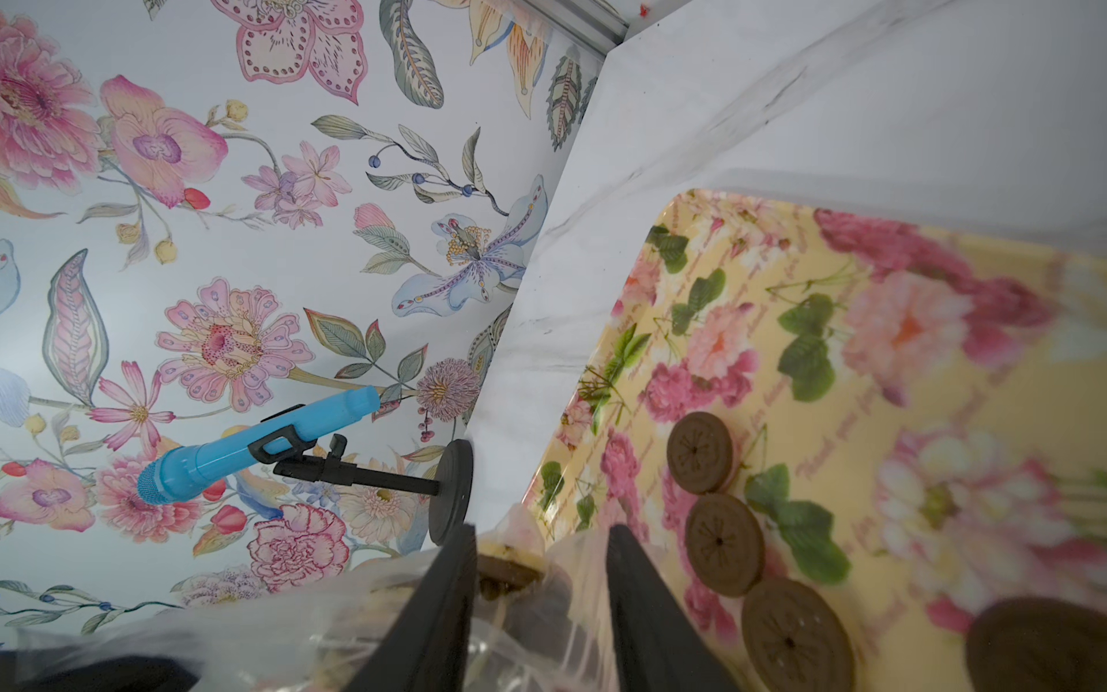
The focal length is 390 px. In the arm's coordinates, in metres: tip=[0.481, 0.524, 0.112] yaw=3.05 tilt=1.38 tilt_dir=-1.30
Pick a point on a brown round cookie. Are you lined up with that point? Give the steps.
Brown round cookie: pixel (793, 632)
Going straight down, the gripper lands at: (749, 583)
Error right in the image ~ 0.009 m
Error up in the image ~ -0.012 m
Image right, in the arm's axes = (cos(yaw), sin(yaw)) = (cos(3.05), sin(3.05)) = (-0.996, 0.091)
Image up, in the arm's axes = (-sin(yaw), cos(yaw)) = (-0.091, -0.996)
Move = error right * image right + error up * image up = 0.009 * (-0.996, 0.091) + (-0.012) * (-0.091, -0.996) = (-0.008, 0.013) m
New position = tip + move = (0.481, 0.524) + (-0.008, 0.013) = (0.473, 0.537) m
Distance to move = sqrt((-0.008)**2 + 0.013**2) = 0.015 m
Lined up (within 0.02 m)? 0.015 < 0.02, so yes
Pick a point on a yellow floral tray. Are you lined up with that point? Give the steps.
Yellow floral tray: pixel (893, 356)
Going straight down, the gripper lands at: (749, 583)
Error right in the image ~ 0.063 m
Error up in the image ~ 0.046 m
Image right, in the arm's axes = (cos(yaw), sin(yaw)) = (cos(3.05), sin(3.05)) = (-0.996, 0.091)
Image up, in the arm's axes = (-sin(yaw), cos(yaw)) = (-0.091, -0.996)
Move = error right * image right + error up * image up = 0.063 * (-0.996, 0.091) + 0.046 * (-0.091, -0.996) = (-0.067, -0.040) m
New position = tip + move = (0.481, 0.524) + (-0.067, -0.040) = (0.414, 0.484) m
Distance to move = sqrt((-0.067)**2 + (-0.040)**2) = 0.078 m
Lined up (within 0.02 m)? 0.078 >= 0.02, so no
